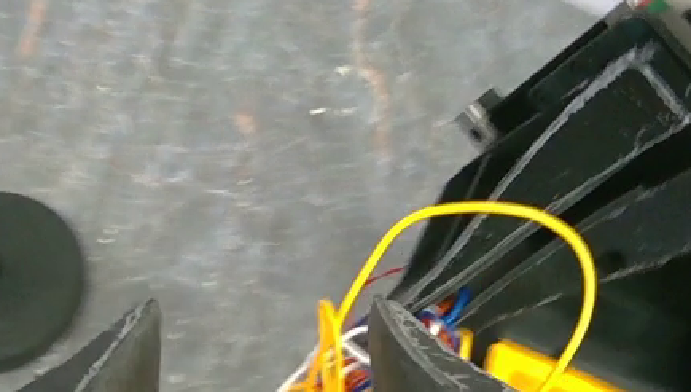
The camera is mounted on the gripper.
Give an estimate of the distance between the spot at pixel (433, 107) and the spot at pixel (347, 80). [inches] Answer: 2.8 inches.
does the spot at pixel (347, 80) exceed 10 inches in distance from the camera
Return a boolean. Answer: True
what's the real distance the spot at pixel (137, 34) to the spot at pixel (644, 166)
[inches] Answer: 16.4 inches.
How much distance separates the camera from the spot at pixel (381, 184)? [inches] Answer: 19.7 inches.
